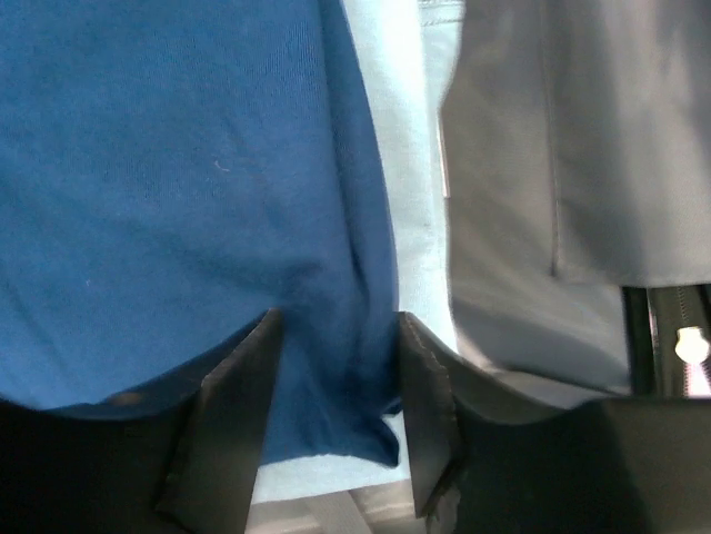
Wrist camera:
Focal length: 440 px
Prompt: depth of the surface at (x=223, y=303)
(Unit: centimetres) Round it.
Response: The surface at (x=223, y=303) sits about 16 centimetres away.

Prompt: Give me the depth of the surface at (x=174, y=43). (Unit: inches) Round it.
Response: 6 inches from the camera.

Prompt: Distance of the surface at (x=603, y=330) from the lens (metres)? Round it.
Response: 0.21 metres.

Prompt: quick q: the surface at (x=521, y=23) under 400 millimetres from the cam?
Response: yes

